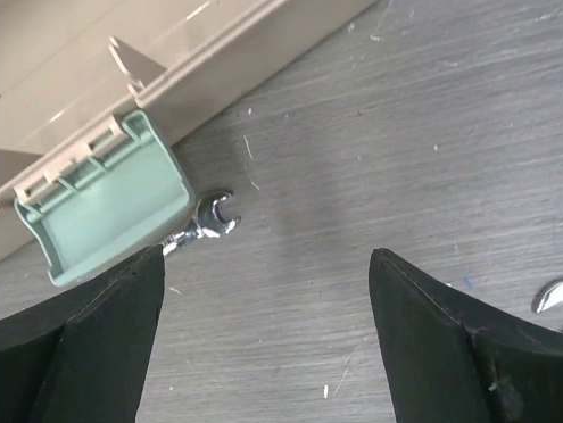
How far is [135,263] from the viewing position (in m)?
0.12

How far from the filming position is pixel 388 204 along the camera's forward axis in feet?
0.94

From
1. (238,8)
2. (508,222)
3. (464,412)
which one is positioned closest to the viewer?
(464,412)

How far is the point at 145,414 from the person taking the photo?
32.3 cm

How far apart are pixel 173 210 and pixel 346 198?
0.12m

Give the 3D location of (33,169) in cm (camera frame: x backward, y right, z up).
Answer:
(-21.5, -12.2, 2.0)

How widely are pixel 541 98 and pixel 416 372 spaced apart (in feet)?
0.76

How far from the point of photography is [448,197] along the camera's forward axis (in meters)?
0.28

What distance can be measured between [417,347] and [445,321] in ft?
0.06

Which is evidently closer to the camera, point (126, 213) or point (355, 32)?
point (126, 213)

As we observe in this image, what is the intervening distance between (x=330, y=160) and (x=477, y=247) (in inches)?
4.16

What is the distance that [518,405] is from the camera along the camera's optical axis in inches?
2.44

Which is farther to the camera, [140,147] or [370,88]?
[370,88]

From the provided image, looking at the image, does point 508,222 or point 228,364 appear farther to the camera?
point 228,364

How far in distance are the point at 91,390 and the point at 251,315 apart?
218mm

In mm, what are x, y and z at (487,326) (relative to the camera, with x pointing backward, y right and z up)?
(-82, 37, -21)

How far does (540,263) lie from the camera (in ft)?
0.88

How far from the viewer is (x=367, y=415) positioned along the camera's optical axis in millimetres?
290

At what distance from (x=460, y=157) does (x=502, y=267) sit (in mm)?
72

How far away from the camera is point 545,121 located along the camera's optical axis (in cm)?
26.8

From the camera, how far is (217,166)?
12.27 inches

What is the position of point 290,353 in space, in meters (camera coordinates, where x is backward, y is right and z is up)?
(-0.300, 0.006, -0.095)

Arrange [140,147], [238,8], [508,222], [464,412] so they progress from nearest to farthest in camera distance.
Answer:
[464,412], [140,147], [508,222], [238,8]
